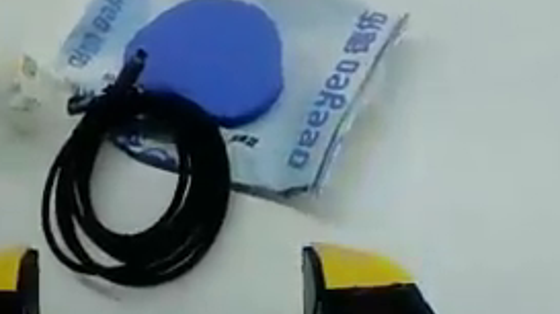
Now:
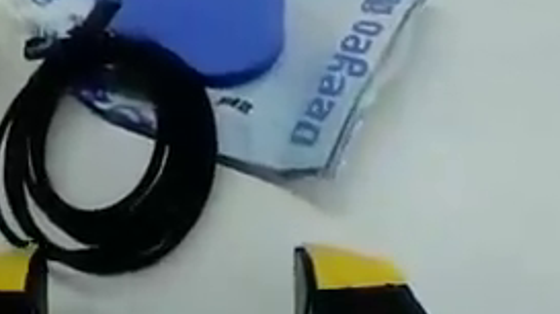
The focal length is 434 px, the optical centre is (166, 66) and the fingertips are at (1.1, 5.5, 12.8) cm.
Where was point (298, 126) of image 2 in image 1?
[293, 153]
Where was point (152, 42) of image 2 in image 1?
[174, 93]
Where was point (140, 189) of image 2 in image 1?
[169, 214]
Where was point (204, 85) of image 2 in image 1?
[218, 126]
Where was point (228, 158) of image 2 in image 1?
[239, 185]
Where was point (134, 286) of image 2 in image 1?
[162, 296]
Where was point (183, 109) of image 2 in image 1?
[201, 147]
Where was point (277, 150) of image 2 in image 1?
[278, 174]
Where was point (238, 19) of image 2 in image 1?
[243, 68]
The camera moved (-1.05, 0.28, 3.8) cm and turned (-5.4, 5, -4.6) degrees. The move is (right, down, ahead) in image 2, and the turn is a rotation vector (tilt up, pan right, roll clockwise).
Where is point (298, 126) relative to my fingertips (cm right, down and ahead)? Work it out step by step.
Same point in image 1: (293, 153)
Lens distortion: small
With the camera's turn undone = (293, 153) rotated by (5.4, -5, 4.6) degrees = (246, 118)
Shift in x = 246 − 298 = -52 px
Pixels from centre = 246 − 166 = 80 px
Depth = (focal length × move right − pixels from centre × move ahead) ÷ shift = (434 × (-1.05) − 80 × 3.8) ÷ (-52) = (-455.7 − 304) ÷ (-52) = -759.7 ÷ (-52) = 14.6 cm
Right of the camera ≈ 4.6 cm
Down from the camera ≈ 2.1 cm
Offset = (right, down, depth) − fingertips = (4.6, 2.1, 14.6) − (1.1, 5.5, 12.8) = (3.5, -3.4, 1.8) cm
Would closing now pinch that exact spot? no
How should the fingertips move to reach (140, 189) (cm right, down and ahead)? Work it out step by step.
Same point in image 1: (169, 214)
Lens distortion: too large to triangulate
Depth ≈ 15.9 cm
Right of the camera = (x − centre x) × depth ÷ focal length = (140 − 166) × 15.9 ÷ 434 = -1.0 cm
Down from the camera = (y − centre y) × depth ÷ focal length = (189 − 66) × 15.9 ÷ 434 = 4.5 cm
Offset = (right, down, depth) − fingertips = (-1.0, 4.5, 15.9) − (1.1, 5.5, 12.8) = (-2.1, -1.0, 3.1) cm
Would closing now pinch that exact spot? no
